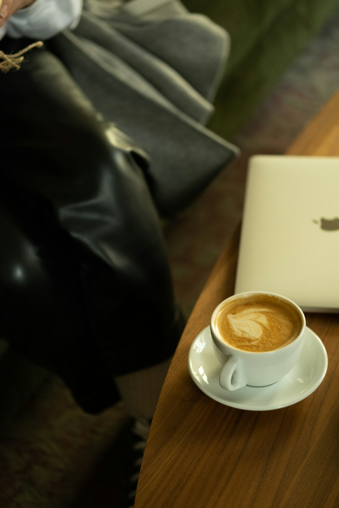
the white saucer seen at (x=260, y=395) real width: 5.7 in
the white coffee cup seen at (x=255, y=360) width: 4.0 in
spatial distance the white coffee cup seen at (x=255, y=360) to the white saucer seen at (x=260, y=395): 2.2 in
